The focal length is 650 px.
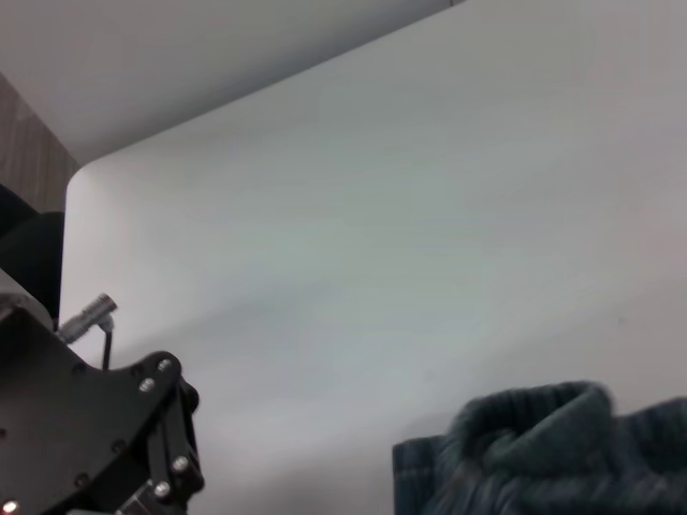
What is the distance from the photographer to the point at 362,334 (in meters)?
0.41

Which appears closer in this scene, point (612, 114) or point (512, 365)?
point (512, 365)

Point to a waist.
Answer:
[532, 429]

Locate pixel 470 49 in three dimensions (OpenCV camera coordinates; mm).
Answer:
(101, -175, 548)

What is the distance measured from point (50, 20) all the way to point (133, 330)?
0.28 m

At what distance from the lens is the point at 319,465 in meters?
0.36

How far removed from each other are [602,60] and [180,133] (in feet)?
1.19

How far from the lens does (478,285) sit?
0.40 meters

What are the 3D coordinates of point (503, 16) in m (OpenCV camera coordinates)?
(0.131, -0.208, 0.562)

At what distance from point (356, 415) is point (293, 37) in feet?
1.30

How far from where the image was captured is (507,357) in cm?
36.6

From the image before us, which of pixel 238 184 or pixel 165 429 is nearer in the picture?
pixel 165 429

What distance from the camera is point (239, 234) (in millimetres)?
495

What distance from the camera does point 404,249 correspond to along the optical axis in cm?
43.7

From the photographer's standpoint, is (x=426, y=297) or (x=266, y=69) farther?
(x=266, y=69)

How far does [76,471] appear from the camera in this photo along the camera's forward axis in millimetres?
216

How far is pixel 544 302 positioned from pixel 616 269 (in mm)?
45

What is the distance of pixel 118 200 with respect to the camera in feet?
1.86
